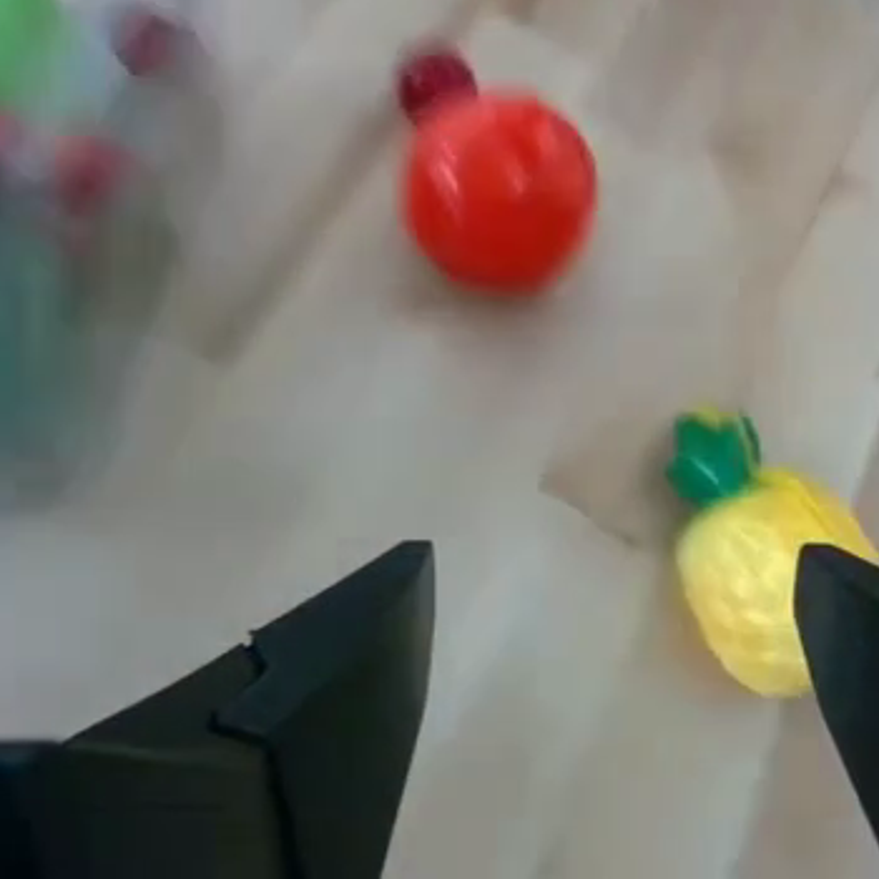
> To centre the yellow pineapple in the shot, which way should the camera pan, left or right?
Right
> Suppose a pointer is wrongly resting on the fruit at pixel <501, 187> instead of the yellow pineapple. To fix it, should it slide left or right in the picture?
Right
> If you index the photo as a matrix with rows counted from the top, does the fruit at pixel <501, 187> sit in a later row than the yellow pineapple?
No
